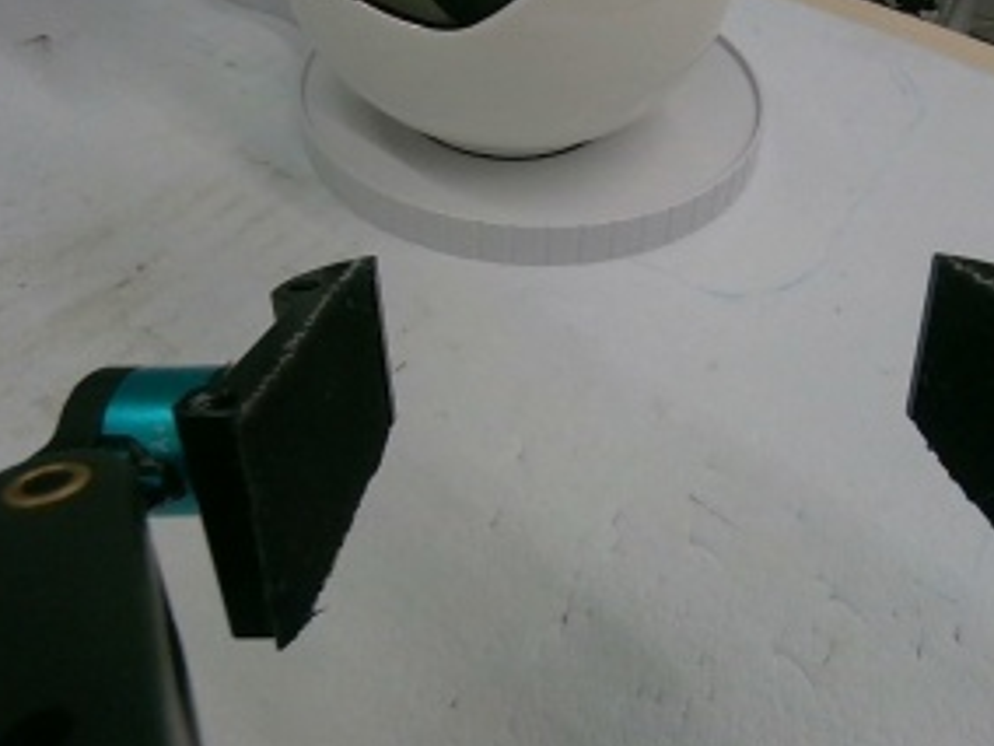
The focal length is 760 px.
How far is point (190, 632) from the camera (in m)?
0.15
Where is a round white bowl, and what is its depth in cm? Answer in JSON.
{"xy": [523, 85], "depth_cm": 19.5}
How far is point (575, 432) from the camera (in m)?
0.19
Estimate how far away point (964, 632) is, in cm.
16.6
